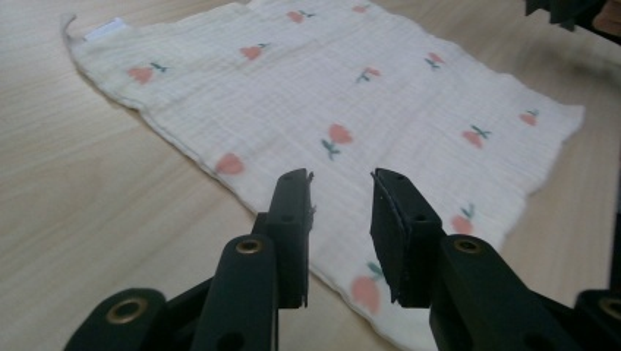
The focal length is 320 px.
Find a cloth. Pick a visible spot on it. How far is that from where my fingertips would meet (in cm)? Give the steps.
Where the fingertips would meet: at (337, 196), depth ≈ 11.4 cm
Cloth: at (352, 103), depth ≈ 23.7 cm
Forward = object depth − fingertip depth = 23.7 − 11.4 = 12.3 cm
Right of the fingertips ≈ 2.1 cm
Down from the fingertips ≈ -6.2 cm
Straight-line distance = √(forward² + right² + down²) = √(12.3² + 2.1² + (-6.2)²) = 13.9 cm
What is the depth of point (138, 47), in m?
0.227
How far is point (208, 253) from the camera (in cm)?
15.0
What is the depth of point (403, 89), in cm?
26.0
